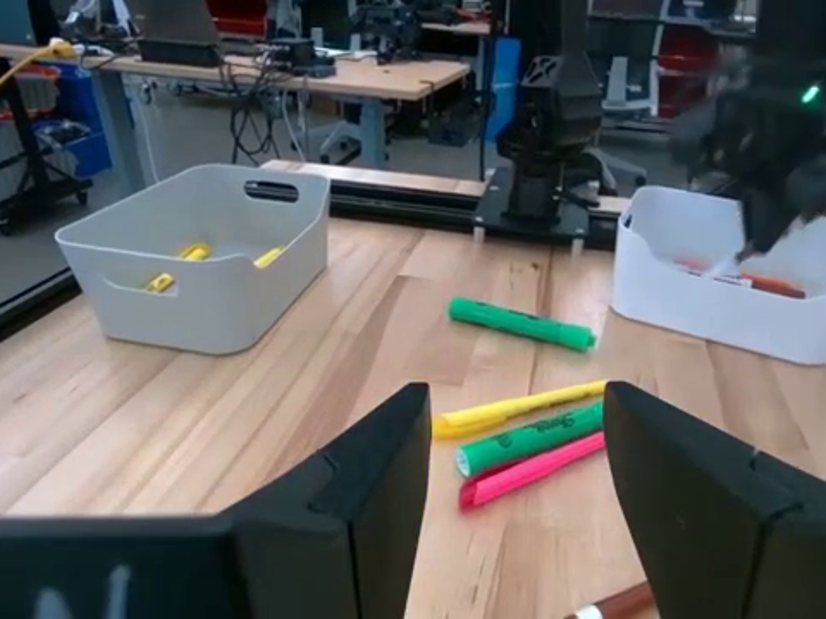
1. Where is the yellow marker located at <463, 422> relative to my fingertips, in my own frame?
Go 0.016 m left, 0.131 m down and 0.214 m forward.
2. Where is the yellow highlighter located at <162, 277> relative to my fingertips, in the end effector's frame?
Using the gripper's own axes, the move from the fingertips to the yellow highlighter located at <162, 277> is 0.228 m left, 0.053 m down and 0.277 m forward.
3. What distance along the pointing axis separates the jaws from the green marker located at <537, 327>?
That'd be 0.318 m.
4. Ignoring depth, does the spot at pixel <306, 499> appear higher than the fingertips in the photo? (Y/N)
N.
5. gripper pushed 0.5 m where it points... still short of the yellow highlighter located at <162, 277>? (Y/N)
N
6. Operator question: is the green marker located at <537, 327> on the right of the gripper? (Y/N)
Y
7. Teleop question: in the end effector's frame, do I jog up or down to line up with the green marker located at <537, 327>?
In gripper coordinates, pointing straight at the green marker located at <537, 327> requires the gripper to move down.
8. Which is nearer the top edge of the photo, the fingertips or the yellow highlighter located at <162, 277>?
The yellow highlighter located at <162, 277> is nearer the top of the photo than the fingertips.
